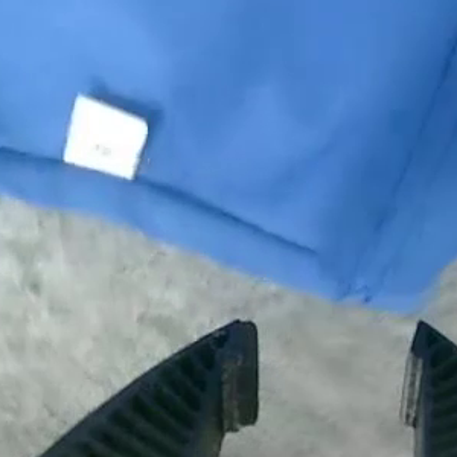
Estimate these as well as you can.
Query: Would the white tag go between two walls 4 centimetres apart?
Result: yes
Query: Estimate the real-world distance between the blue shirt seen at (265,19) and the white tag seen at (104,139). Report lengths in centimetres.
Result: about 4.7 centimetres
